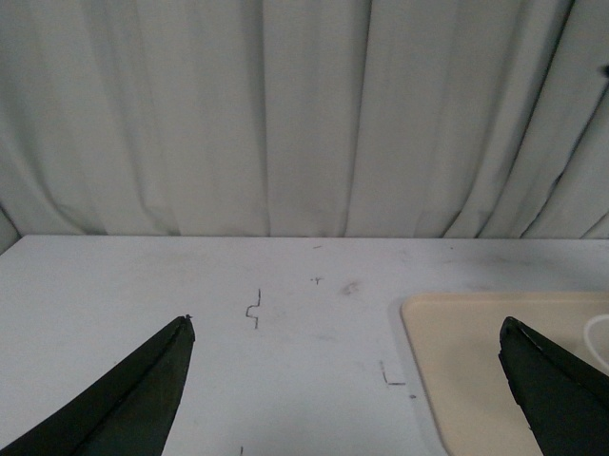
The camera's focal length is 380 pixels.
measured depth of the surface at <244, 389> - 37 cm.
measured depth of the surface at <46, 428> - 6 cm.
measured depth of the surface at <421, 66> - 44 cm.
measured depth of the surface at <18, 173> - 53 cm.
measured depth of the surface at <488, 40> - 43 cm.
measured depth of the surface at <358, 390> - 37 cm.
